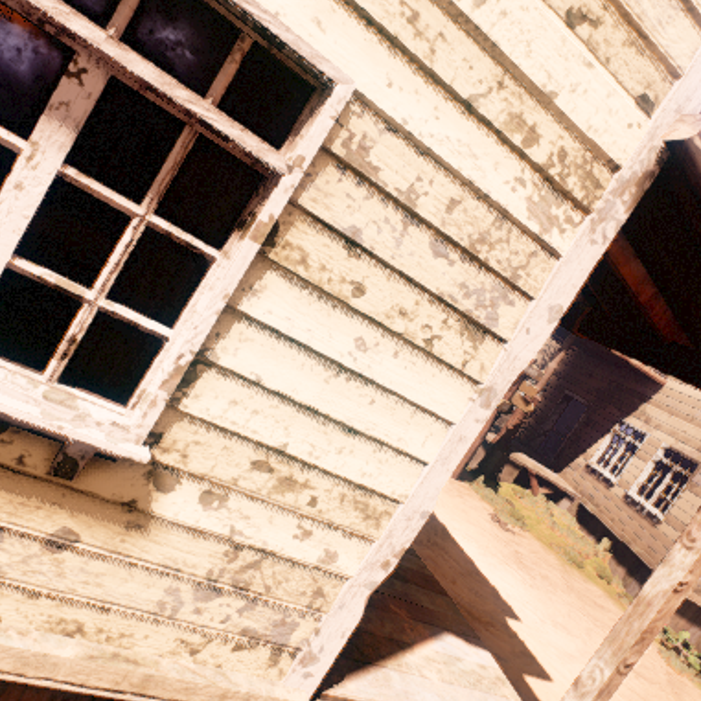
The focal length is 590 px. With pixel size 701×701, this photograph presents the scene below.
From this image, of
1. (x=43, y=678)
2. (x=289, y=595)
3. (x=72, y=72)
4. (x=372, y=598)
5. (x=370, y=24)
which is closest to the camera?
(x=72, y=72)

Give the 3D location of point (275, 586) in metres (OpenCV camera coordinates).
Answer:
(-0.33, 1.02, 2.59)

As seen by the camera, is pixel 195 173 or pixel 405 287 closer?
pixel 195 173

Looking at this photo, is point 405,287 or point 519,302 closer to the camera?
point 405,287

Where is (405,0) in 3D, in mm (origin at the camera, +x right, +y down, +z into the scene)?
(183, -1175, 1939)

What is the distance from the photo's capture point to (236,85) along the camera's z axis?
6.56 feet

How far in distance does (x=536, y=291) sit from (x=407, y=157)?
2.78 feet

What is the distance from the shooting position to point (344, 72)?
194 cm

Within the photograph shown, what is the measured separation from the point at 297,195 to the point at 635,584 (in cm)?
1412

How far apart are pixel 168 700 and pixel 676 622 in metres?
13.1

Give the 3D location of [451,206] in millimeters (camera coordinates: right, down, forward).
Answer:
(387, -558, 2267)

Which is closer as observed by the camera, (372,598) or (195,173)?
(195,173)

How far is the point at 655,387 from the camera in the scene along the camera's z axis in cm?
1594

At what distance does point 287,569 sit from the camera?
2596mm

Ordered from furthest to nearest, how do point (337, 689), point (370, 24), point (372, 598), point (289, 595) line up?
point (372, 598), point (337, 689), point (289, 595), point (370, 24)

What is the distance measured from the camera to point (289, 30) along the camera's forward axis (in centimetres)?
181

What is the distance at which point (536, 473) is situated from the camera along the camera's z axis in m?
16.2

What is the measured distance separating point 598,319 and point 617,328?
208mm

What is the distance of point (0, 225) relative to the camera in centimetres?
177

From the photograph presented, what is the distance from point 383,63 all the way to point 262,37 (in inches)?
16.6

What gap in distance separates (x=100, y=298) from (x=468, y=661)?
3.57 meters

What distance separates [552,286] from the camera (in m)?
2.55

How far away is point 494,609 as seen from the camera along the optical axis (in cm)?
819
